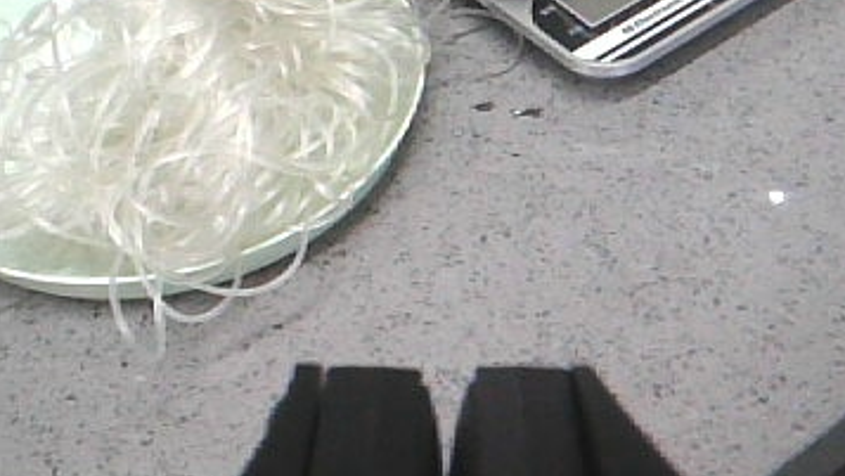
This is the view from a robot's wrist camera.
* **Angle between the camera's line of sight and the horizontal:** 48 deg
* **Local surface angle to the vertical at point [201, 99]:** 59 deg
